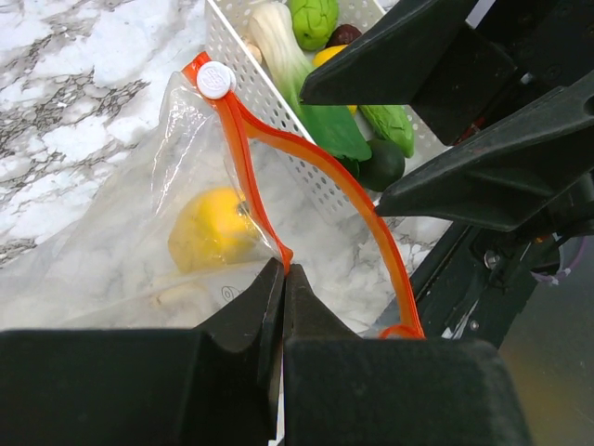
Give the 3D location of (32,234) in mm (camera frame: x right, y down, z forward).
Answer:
(-243, 7, 327)

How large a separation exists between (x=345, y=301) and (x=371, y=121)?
226 mm

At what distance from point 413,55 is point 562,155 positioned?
8.2 cm

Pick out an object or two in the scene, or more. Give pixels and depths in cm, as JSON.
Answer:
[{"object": "cucumber", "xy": [390, 125], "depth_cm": 43.3}]

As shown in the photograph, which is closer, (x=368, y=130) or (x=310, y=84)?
(x=310, y=84)

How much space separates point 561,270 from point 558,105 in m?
0.529

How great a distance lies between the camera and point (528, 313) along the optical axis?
19.80 inches

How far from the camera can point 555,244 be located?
0.545m

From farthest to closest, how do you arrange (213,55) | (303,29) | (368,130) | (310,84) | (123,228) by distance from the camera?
1. (368,130)
2. (303,29)
3. (213,55)
4. (123,228)
5. (310,84)

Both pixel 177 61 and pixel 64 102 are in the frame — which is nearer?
pixel 64 102

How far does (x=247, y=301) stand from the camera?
0.320 ft

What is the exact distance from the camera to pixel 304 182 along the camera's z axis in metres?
0.421

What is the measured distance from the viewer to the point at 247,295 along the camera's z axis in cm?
10.2

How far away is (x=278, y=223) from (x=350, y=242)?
0.091m

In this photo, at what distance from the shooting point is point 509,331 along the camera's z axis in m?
0.482

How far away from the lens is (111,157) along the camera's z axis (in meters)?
0.371

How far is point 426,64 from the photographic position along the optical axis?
0.188 m

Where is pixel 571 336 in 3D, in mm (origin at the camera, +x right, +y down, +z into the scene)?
(392, 157, 518)
